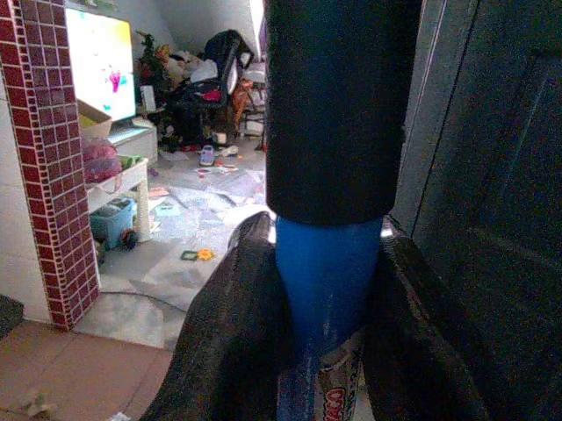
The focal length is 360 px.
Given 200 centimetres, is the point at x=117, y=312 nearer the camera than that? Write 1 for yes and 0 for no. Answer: 1
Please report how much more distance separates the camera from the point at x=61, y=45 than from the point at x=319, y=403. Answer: Around 86.6 centimetres.
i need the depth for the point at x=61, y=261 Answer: Around 106.5 centimetres.
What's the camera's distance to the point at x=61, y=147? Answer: Around 100.3 centimetres.
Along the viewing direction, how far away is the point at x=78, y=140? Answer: Around 107.3 centimetres.
